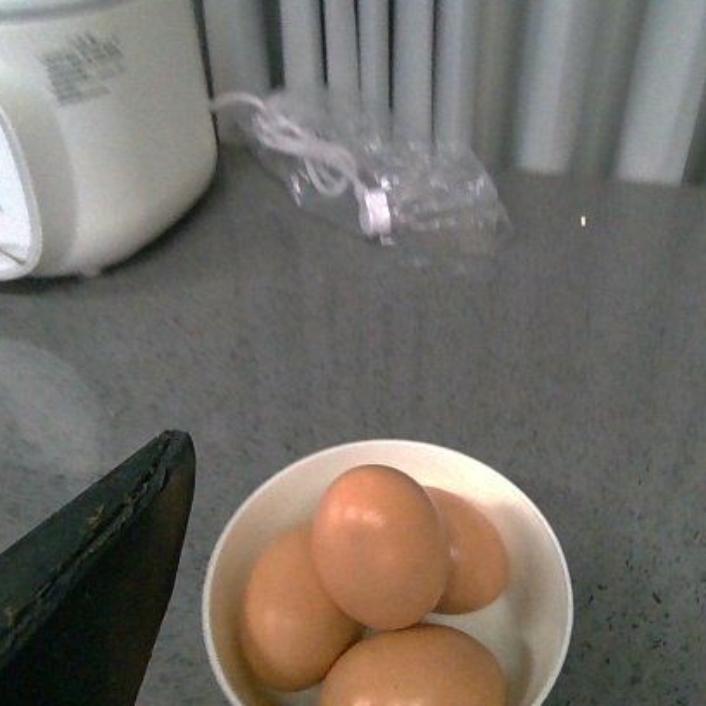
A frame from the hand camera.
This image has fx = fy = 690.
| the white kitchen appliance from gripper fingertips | 34.6 centimeters |
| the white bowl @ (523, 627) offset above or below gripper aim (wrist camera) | down: 14.5 centimeters |
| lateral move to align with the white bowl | right: 3.3 centimeters |
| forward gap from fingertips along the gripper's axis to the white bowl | 7.1 centimeters |
